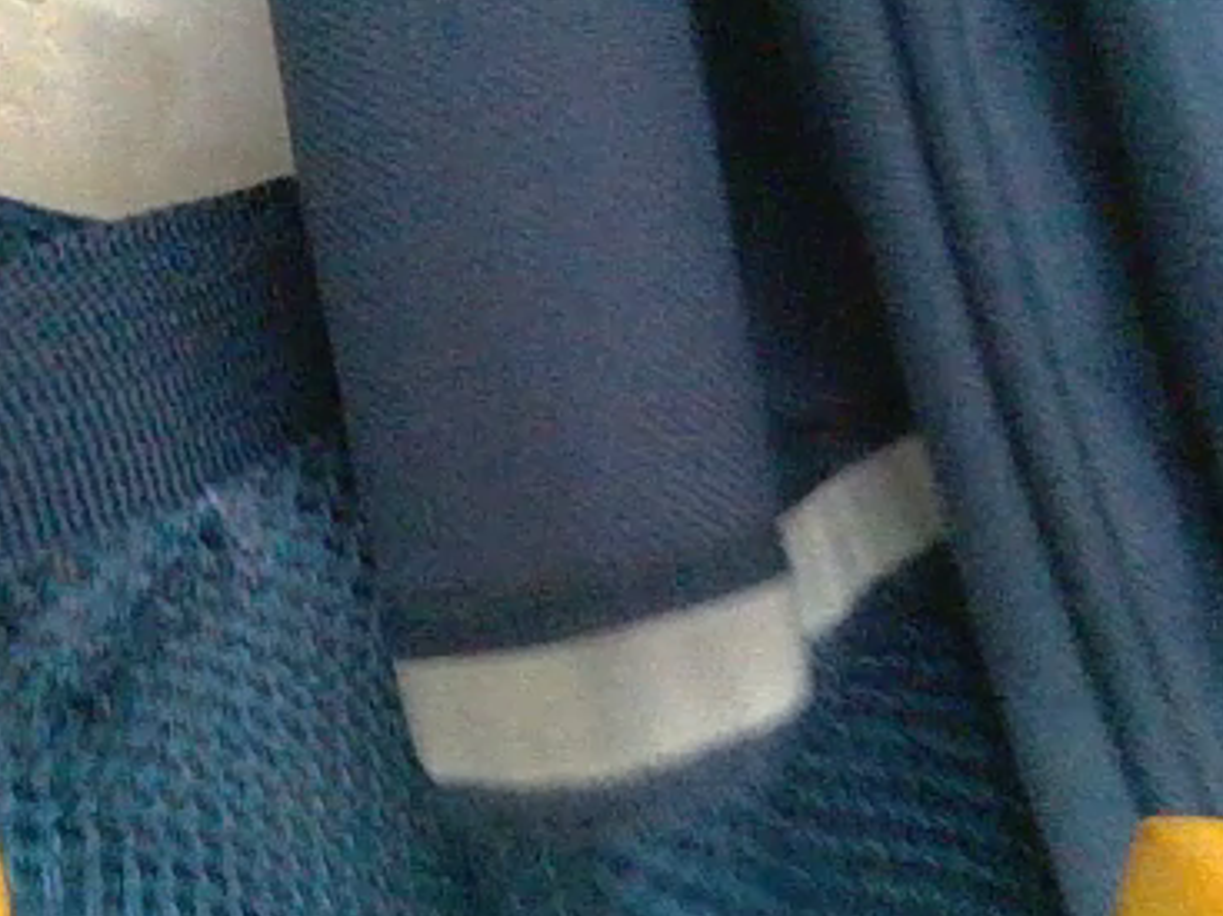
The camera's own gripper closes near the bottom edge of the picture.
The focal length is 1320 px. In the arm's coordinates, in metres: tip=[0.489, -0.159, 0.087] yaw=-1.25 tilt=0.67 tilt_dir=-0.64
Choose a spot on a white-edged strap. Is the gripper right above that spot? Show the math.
White-edged strap: pixel (571, 428)
Going straight down, the gripper lands at: (354, 735)
Gap right in the image ~ 0.004 m
Gap up in the image ~ 0.031 m
Image right, in the arm's axes = (cos(yaw), sin(yaw)) = (cos(-1.25), sin(-1.25)) = (0.315, -0.949)
Image up, in the arm's axes = (-sin(yaw), cos(yaw)) = (0.949, 0.315)
Move = gap right * image right + gap up * image up = 0.004 * (0.315, -0.949) + 0.031 * (0.949, 0.315) = (0.031, 0.006) m
Target = tip + move = (0.489, -0.159) + (0.031, 0.006) = (0.520, -0.153) m
Length of the move = sqrt(0.031**2 + 0.006**2) = 0.032 m
Lined up (within 0.02 m)? 0.032 >= 0.02, so no
